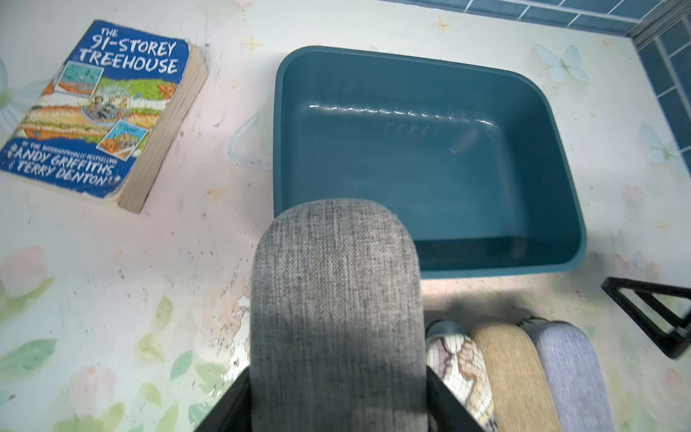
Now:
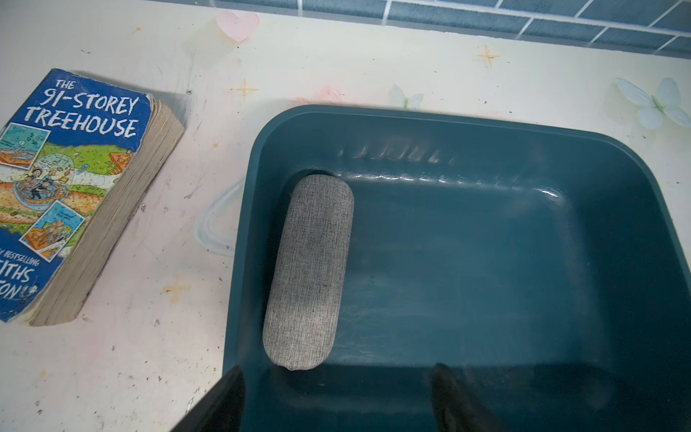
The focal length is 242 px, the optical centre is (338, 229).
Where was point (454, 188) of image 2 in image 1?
[420, 118]
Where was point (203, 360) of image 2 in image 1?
[243, 240]
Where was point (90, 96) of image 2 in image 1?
[132, 42]
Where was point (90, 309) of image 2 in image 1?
[149, 207]
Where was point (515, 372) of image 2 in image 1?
[465, 241]
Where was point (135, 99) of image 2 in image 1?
[173, 44]
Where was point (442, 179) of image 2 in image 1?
[410, 113]
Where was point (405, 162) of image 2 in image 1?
[383, 99]
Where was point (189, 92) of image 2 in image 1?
[207, 45]
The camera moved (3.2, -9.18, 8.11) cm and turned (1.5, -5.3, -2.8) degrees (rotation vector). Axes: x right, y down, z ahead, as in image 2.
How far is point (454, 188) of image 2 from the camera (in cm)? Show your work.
In image 1: (420, 118)
Lens distortion: small, but non-square pixels can throw off triangulation
Depth ≈ 26.9 cm
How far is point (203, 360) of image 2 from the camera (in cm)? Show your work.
In image 1: (243, 240)
Lens distortion: small, but non-square pixels can throw off triangulation
Depth ≈ 21.0 cm
